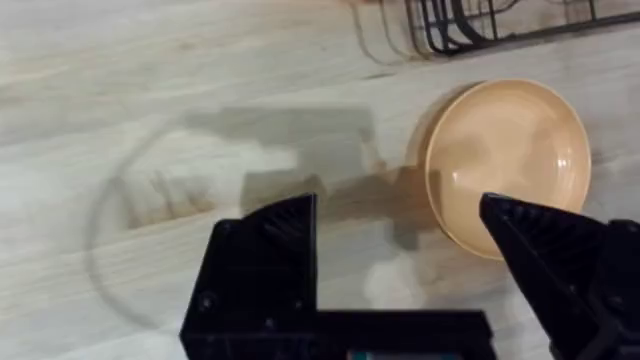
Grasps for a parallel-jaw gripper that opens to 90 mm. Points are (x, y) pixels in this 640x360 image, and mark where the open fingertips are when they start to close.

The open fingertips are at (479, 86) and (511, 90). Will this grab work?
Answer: No

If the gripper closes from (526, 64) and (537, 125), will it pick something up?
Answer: Yes

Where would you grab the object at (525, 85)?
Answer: [[492, 71], [498, 106]]

